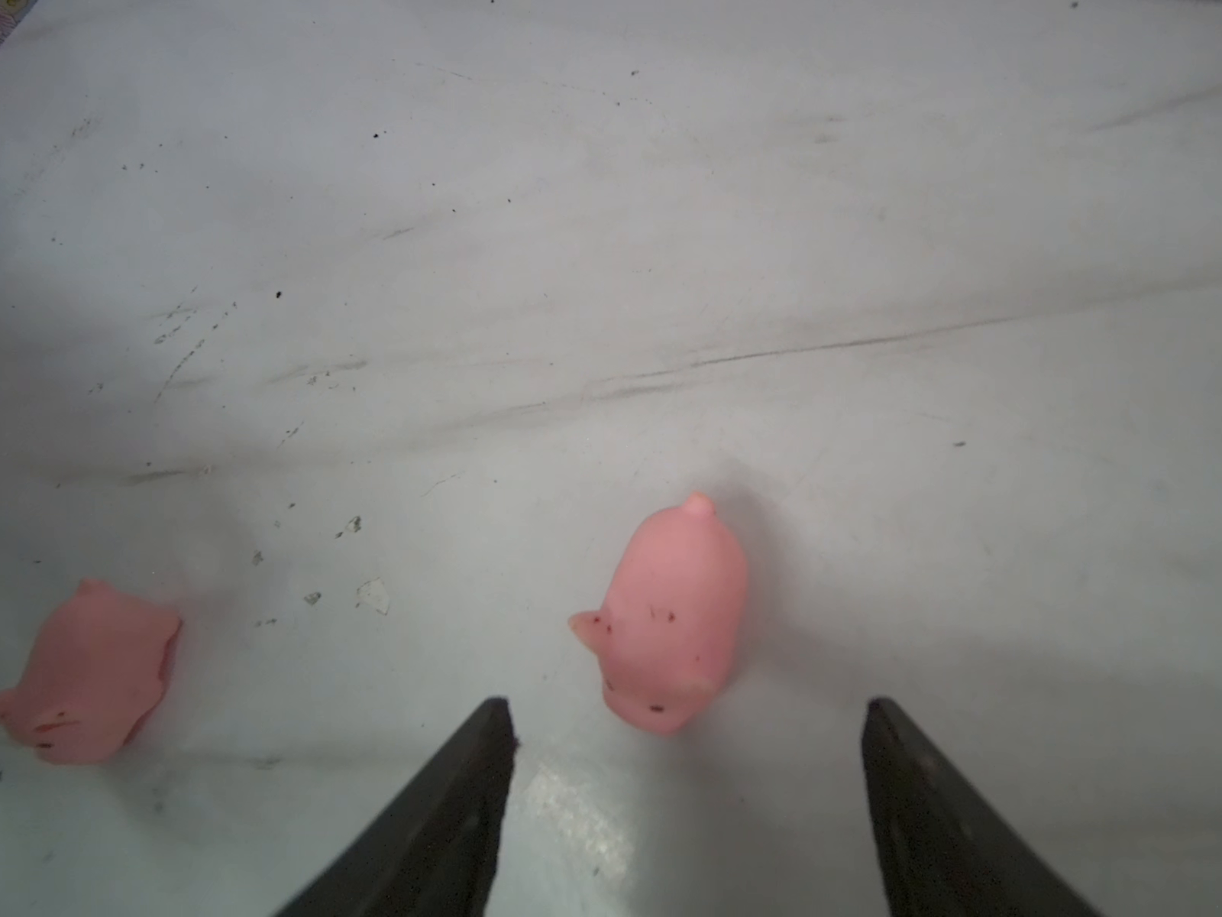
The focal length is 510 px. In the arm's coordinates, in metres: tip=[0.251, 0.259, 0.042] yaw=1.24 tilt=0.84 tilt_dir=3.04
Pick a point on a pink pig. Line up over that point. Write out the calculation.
Pink pig: pixel (658, 635)
Going straight down, the gripper lands at: (718, 711)
Gap right in the image ≈ -0.007 m
Gap up in the image ≈ 0.015 m
Image right, in the arm's axes = (cos(yaw), sin(yaw)) = (cos(1.24), sin(1.24)) = (0.325, 0.946)
Image up, in the arm's axes = (-sin(yaw), cos(yaw)) = (-0.946, 0.325)
Move = gap right * image right + gap up * image up = -0.007 * (0.325, 0.946) + 0.015 * (-0.946, 0.325) = (-0.016, -0.002) m
New position = tip + move = (0.251, 0.259) + (-0.016, -0.002) = (0.235, 0.257) m
Length of the move = sqrt((-0.016)^2 + (-0.002)^2) = 0.016 m
Lined up before moving (within 0.02 m)? 0.016 < 0.02, so yes
